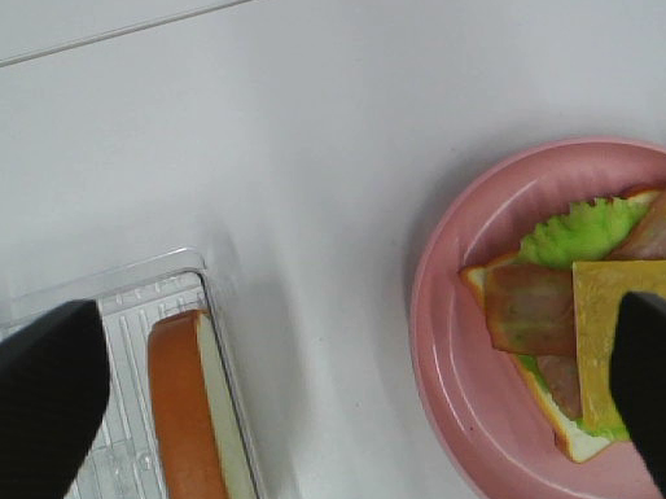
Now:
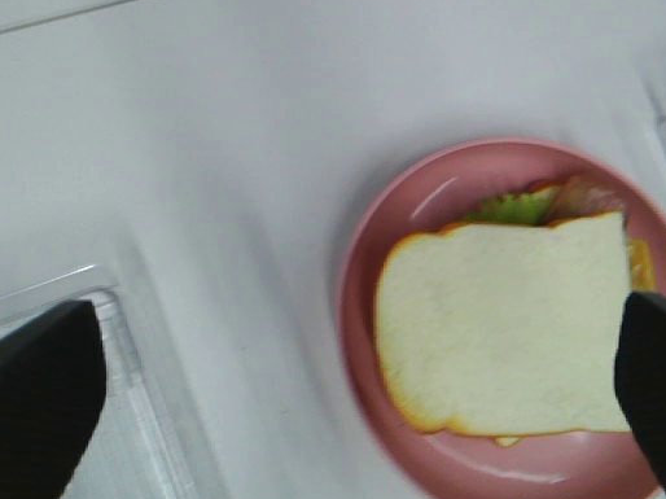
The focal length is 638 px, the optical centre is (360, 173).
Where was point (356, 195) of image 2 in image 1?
[438, 192]
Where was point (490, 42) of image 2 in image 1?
[588, 38]
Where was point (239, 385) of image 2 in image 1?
[313, 374]
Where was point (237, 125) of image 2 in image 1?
[323, 118]
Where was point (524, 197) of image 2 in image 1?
[617, 202]
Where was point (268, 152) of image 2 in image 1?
[352, 146]
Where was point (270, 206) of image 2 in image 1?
[350, 200]
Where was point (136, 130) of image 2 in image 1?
[228, 121]
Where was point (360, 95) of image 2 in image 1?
[447, 92]
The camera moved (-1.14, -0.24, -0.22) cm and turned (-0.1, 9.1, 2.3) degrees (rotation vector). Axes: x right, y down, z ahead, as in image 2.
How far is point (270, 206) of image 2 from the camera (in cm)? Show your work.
In image 1: (350, 200)
Lens distortion: small
Corrected for the turn = (350, 200) rotated by (0.1, -9.1, -2.3) degrees = (249, 202)
Disparity in x = 249 - 270 = -21 px
Pixels from centre = 249 - 360 = -111 px
Depth = (focal length · move right - pixels from centre · move ahead) / disparity = (638 · (-1.14) - (-111) · (-0.22)) / (-21) = (-727.32 - 24.42) / (-21) = -751.74 / (-21) = 35.8 cm
